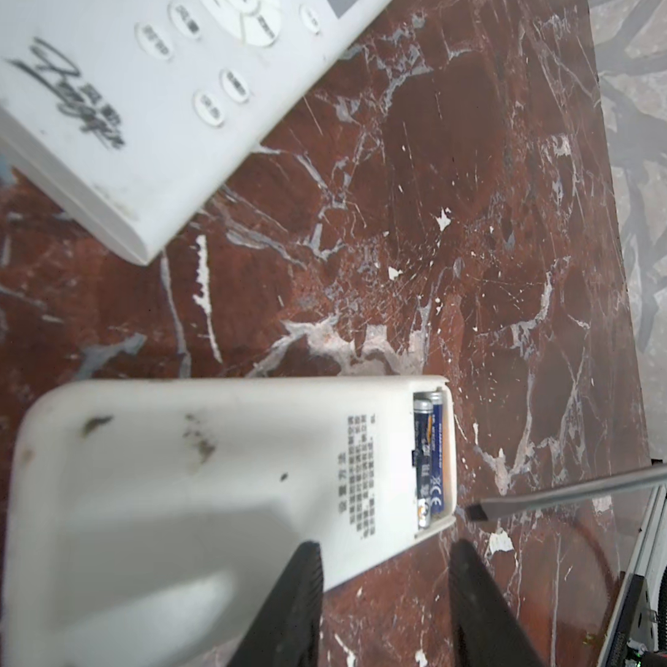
Suppose a lens blur is added that grows stronger with distance from the camera. Which of the batteries located at (431, 453) or the face-down remote located at (195, 491) would be more blurred?
[A] the face-down remote
[B] the batteries
[B]
If the image is cropped to the columns between its right edge and the face-down remote located at (195, 491)'s center, is the batteries located at (431, 453)'s center inside the crop?
[A] no
[B] yes
[B]
Sliding the face-down remote located at (195, 491) straight sideways in the image until it meets the batteries located at (431, 453), which direction would it travel: left or right?
[A] left
[B] right
[B]
